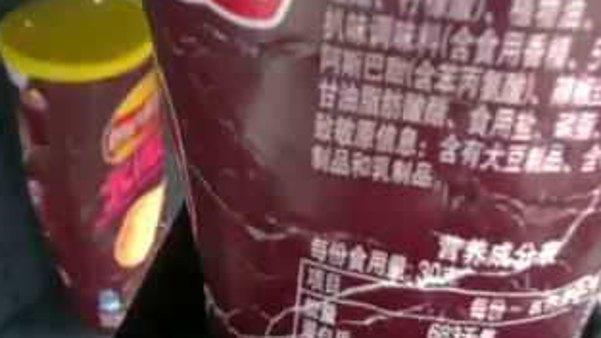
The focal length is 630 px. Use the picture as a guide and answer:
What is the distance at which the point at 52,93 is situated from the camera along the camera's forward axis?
0.26 metres

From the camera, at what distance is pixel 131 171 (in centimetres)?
31.0

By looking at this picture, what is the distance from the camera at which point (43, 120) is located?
0.27m

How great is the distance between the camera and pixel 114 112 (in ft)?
0.92

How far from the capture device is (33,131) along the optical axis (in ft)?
0.91

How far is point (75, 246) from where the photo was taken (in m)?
0.32

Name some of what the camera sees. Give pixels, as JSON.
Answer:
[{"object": "held can", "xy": [450, 114]}]
